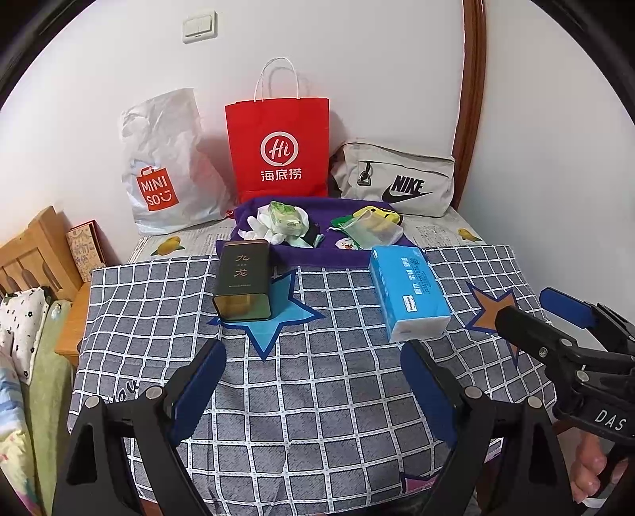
### Estimate the camera's range to the dark tin seen at (243, 287).
0.318 m.

### Roughly how far is the dark tin seen at (243, 287) from the blue tissue pack seen at (407, 292) in the actual scene?
0.224 m.

### How far is the red paper bag seen at (280, 147) from me, looking through this camera?
0.488 m.

### For the log: distance between the white MINISO bag seen at (167, 167) and the grey NIKE pouch seen at (397, 181)?
0.522 m.

### From where the camera stands, is the grey NIKE pouch seen at (397, 181) or the white MINISO bag seen at (167, 167) closer?
The white MINISO bag.

### How far back is the green packet seen at (284, 218) relative to the surface at (236, 386), as seen by the camera?
0.164 m.

### Give the depth of the blue tissue pack seen at (407, 292) relative to the camera.
0.321 m.

### What's the range from the camera to the purple cloth seen at (341, 254)?
0.419 m.

